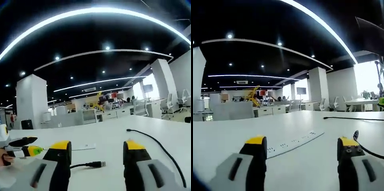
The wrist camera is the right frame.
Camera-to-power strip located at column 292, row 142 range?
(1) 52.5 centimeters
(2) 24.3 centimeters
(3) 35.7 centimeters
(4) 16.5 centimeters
(2)
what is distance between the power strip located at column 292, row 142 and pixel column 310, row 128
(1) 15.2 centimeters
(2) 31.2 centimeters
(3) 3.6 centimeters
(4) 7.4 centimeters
(1)
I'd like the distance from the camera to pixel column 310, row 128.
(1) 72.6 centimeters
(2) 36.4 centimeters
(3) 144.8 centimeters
(2)
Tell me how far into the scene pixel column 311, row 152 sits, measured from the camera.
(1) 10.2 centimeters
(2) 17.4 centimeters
(2)
